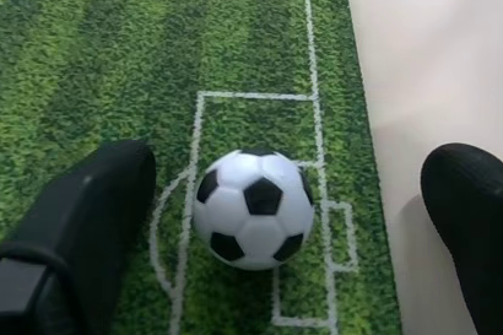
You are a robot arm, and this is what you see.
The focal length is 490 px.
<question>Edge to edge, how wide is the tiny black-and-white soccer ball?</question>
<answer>0.9 inches.</answer>
